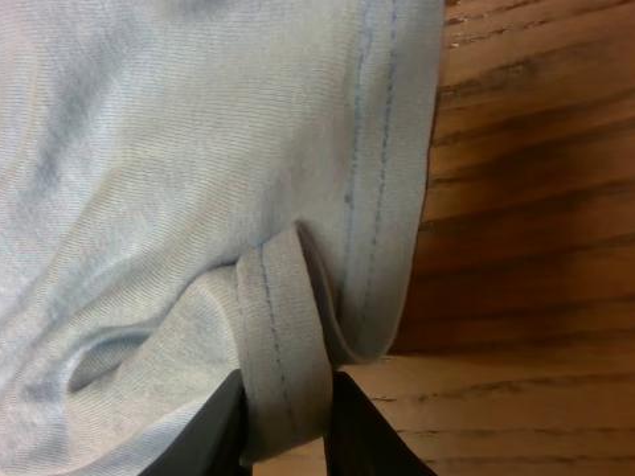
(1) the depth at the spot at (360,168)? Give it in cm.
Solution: 9.3
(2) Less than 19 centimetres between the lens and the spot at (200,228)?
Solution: yes
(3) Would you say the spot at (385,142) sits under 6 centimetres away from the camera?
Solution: no
